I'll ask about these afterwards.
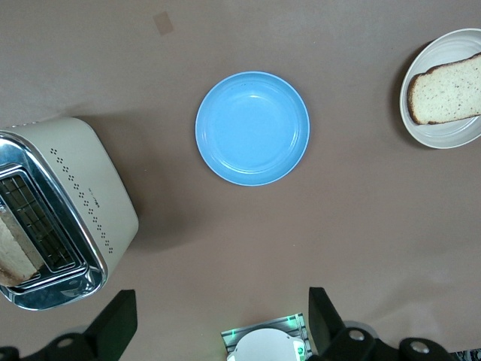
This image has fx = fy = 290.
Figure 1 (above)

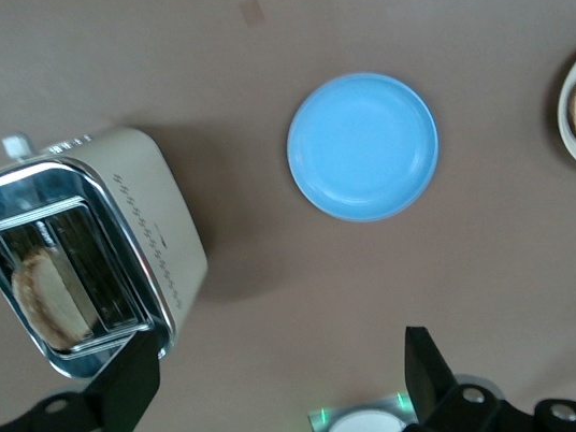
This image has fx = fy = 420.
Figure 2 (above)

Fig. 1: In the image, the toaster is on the left.
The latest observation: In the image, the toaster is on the left.
